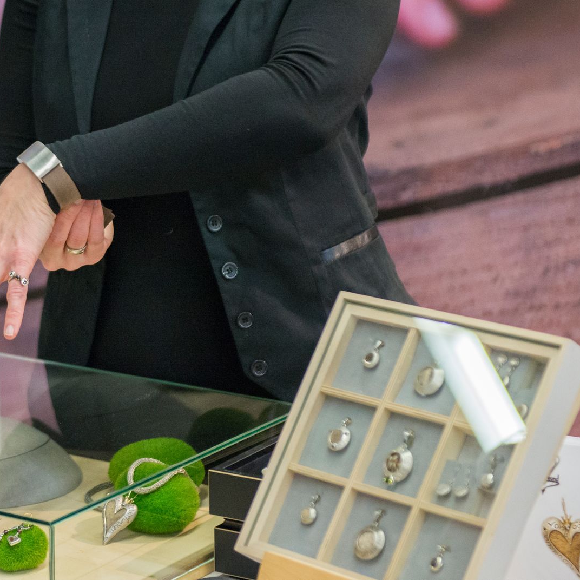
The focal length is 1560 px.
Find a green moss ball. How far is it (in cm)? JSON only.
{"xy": [157, 453], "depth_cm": 122.1}
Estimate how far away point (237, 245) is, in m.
1.47
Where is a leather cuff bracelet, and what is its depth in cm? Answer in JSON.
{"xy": [50, 173], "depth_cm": 131.3}
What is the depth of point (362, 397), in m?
1.08
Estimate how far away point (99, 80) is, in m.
1.55
